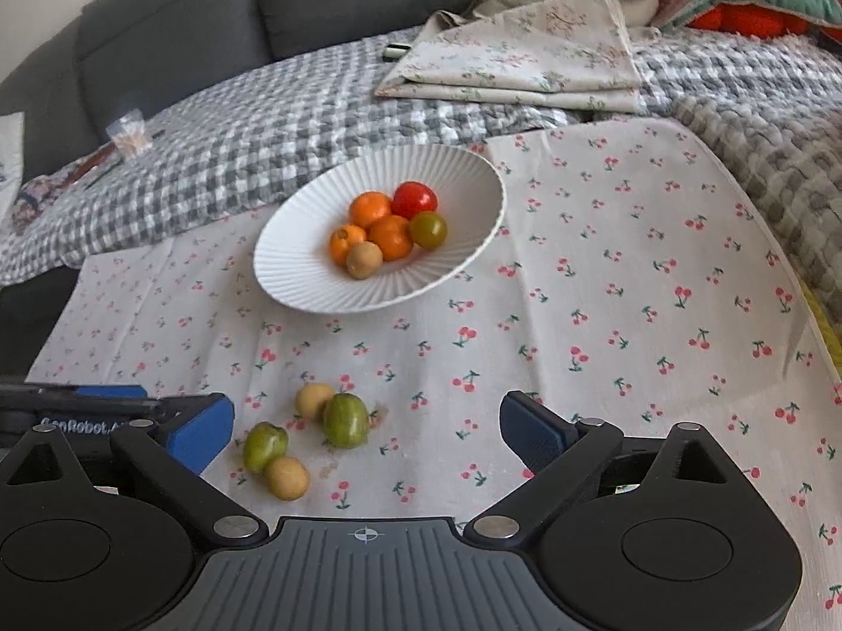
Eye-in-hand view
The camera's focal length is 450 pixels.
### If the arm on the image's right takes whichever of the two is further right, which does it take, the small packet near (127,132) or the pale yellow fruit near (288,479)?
the pale yellow fruit

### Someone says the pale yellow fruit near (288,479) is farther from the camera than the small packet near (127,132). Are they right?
no

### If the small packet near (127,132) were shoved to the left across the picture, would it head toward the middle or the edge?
the edge

